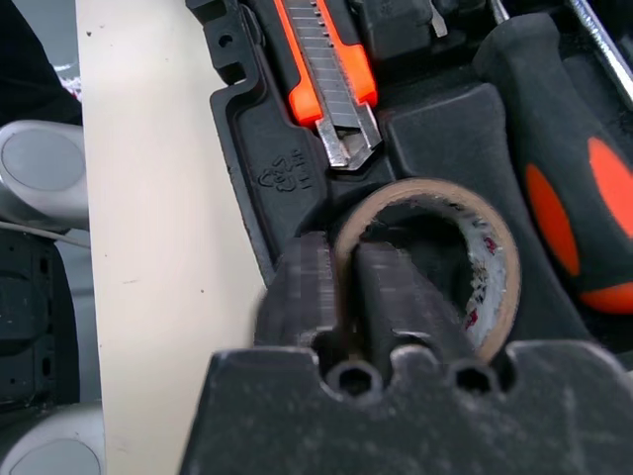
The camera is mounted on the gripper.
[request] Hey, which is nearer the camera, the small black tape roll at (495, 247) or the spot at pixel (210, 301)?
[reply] The small black tape roll at (495, 247) is closer to the camera.
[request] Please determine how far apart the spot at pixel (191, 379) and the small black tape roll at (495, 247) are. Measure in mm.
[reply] Straight line: 101 millimeters.
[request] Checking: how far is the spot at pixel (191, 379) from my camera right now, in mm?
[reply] About 128 millimeters.
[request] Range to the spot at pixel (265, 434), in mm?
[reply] Depth: 44 millimeters.
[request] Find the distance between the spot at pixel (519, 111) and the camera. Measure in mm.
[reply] Close to 116 millimeters.
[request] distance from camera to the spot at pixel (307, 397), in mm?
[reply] About 49 millimeters from the camera.
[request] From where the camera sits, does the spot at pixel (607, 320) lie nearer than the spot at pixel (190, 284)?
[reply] Yes.
